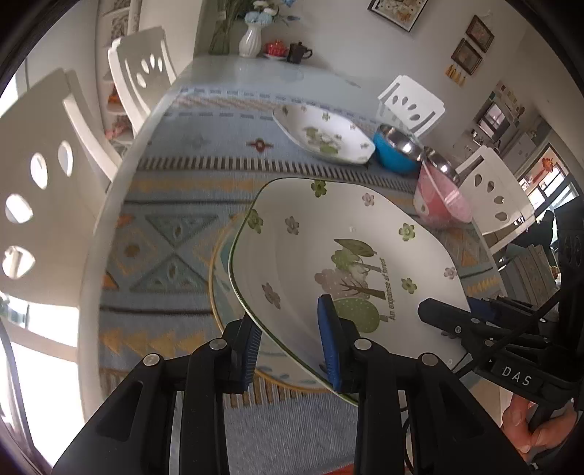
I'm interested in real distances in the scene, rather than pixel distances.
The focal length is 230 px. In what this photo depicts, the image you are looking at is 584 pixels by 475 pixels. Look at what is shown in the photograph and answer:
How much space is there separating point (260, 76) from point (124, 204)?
0.579 m

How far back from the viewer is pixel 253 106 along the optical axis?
405 mm

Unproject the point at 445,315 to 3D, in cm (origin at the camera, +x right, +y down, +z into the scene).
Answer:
(10.6, 4.9, 12.0)

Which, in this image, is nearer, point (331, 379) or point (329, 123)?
point (331, 379)

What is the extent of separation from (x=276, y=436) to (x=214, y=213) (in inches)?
9.29

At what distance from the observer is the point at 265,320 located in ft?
0.341

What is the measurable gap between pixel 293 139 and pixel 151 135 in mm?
238

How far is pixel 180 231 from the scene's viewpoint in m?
0.218

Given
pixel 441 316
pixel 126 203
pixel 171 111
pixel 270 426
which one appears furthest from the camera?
pixel 171 111

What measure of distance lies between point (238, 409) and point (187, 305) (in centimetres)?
10.3

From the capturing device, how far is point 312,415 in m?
0.158

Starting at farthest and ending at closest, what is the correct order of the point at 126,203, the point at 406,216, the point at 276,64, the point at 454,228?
the point at 276,64
the point at 454,228
the point at 126,203
the point at 406,216

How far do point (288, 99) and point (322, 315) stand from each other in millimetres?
540

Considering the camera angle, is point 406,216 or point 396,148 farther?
point 396,148

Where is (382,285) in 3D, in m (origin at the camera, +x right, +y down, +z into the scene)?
(0.074, 0.033, 0.165)

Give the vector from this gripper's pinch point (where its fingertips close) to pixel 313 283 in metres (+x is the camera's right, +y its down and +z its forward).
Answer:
(0.016, -0.008, 0.017)

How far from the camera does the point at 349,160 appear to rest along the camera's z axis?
338mm

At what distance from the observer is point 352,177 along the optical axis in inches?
13.98

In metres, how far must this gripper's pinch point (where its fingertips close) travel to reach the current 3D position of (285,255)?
0.032

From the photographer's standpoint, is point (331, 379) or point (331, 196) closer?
point (331, 379)

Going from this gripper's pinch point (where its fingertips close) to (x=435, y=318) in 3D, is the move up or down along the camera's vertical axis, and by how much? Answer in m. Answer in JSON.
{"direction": "down", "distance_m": 0.018}

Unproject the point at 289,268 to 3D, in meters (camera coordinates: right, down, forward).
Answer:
(0.000, 0.016, 0.144)

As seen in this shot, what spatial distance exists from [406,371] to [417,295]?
122 millimetres

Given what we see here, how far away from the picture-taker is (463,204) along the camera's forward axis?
34.5 cm

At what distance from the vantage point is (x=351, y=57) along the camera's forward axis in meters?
0.800

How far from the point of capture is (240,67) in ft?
1.877

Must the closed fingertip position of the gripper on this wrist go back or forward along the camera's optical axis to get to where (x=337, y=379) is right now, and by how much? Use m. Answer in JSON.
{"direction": "back", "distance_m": 0.065}
